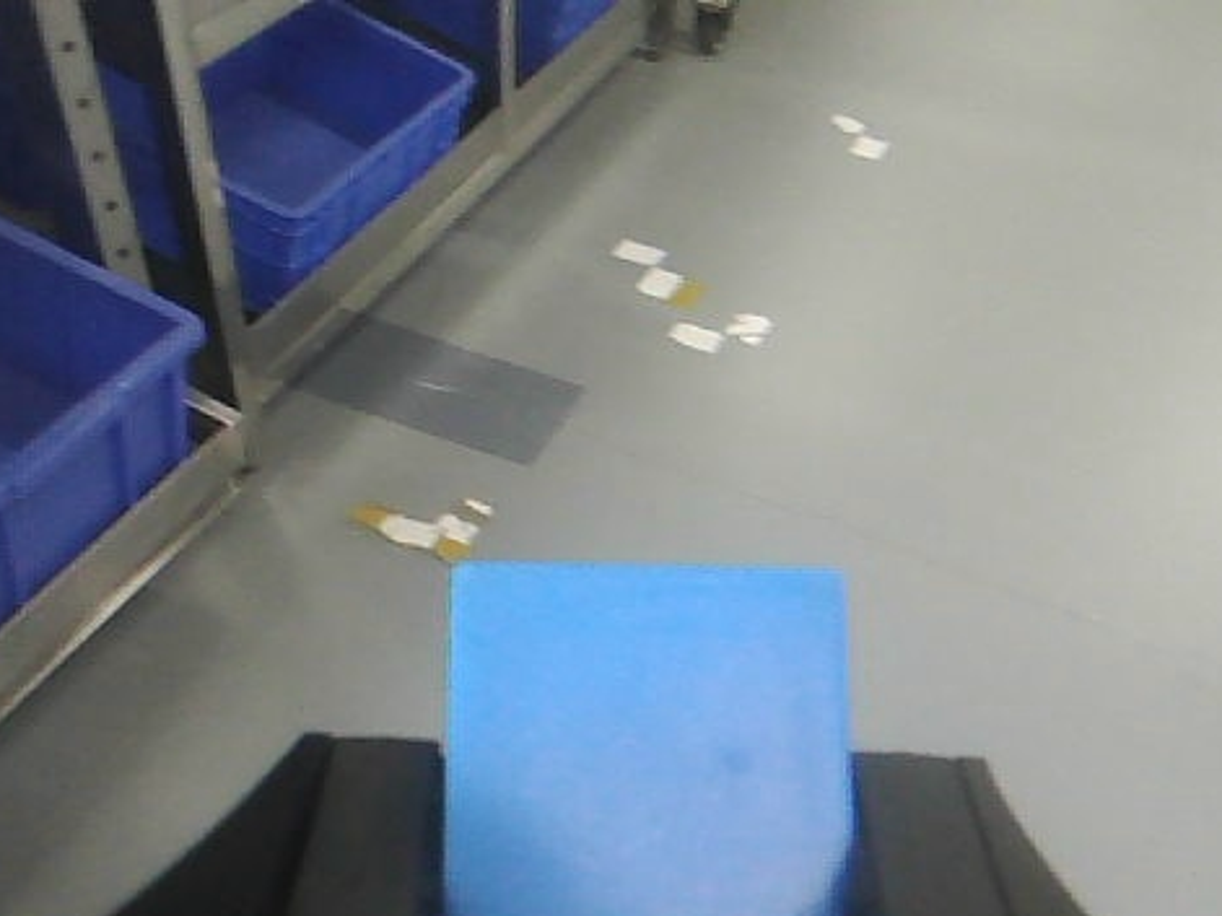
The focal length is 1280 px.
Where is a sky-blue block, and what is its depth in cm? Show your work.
Location: (649, 810)
Opposite edges: (447, 771), (849, 771)
Apparent span = 849 - 447 = 402 px
Real span ≈ 3.9 cm
Distance = focal length * real span / apparent span = 1280 * 3.9 / 402 = 12.4 cm
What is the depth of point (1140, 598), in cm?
148.5
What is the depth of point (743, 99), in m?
2.333
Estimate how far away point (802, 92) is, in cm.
235.6
